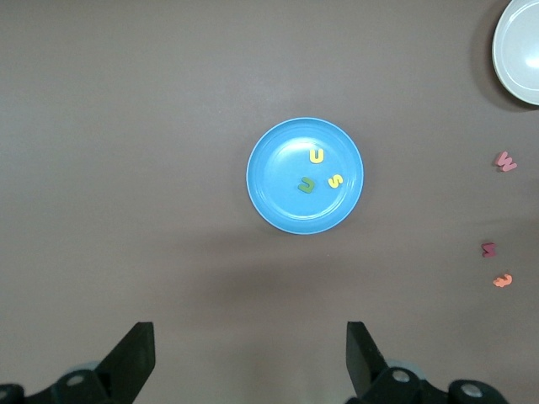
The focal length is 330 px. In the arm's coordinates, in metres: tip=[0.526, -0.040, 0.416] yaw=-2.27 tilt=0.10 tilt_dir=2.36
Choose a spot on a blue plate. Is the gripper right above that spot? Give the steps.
Blue plate: pixel (279, 188)
Spot straight below the gripper: (268, 198)
Gap right in the image ~ 0.019 m
Gap up in the image ~ 0.016 m
Image right, in the arm's axes = (cos(yaw), sin(yaw)) = (cos(-2.27), sin(-2.27)) = (-0.644, -0.765)
Image up, in the arm's axes = (-sin(yaw), cos(yaw)) = (0.765, -0.644)
Move = gap right * image right + gap up * image up = 0.019 * (-0.644, -0.765) + 0.016 * (0.765, -0.644) = (0.000, -0.025) m
Goal = tip + move = (0.526, -0.040) + (0.000, -0.025) = (0.526, -0.065) m
Distance to move = sqrt(0.000**2 + (-0.025)**2) = 0.025 m
Lined up (within 0.02 m)? 0.025 >= 0.02, so no
